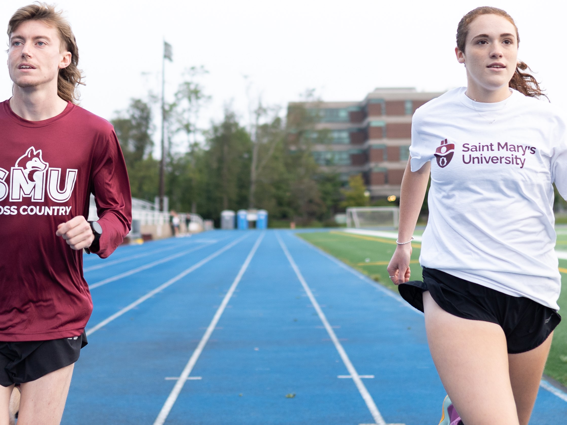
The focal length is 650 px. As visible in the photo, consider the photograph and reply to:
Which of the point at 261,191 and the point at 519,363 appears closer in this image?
the point at 519,363

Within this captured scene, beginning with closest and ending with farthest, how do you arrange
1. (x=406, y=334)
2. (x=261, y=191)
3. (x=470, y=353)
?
(x=470, y=353) → (x=406, y=334) → (x=261, y=191)

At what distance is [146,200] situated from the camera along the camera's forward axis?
64361mm

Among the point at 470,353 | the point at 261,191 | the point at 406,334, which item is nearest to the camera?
the point at 470,353

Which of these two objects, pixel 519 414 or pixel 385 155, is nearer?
pixel 519 414

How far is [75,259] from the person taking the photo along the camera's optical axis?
199cm

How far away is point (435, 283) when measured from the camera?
2020mm

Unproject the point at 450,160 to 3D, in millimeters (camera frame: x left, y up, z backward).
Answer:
(-519, 164, -2051)

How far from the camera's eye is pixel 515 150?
1.99m

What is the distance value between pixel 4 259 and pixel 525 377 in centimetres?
162

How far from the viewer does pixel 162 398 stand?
4388mm

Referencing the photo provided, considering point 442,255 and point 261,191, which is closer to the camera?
point 442,255

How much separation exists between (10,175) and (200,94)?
61.1 meters

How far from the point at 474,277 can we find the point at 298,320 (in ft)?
19.2

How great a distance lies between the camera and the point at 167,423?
12.6 feet

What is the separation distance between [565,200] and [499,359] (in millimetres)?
531

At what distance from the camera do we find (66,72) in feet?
7.29

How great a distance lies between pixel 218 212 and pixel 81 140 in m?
62.8

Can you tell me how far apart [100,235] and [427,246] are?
103cm

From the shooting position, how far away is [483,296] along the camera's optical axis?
1.92 metres

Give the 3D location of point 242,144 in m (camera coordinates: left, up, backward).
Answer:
(4.34, 7.05, -67.57)

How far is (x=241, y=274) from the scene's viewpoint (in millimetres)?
13641

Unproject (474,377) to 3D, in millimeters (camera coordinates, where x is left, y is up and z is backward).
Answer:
(-537, -466, -1851)
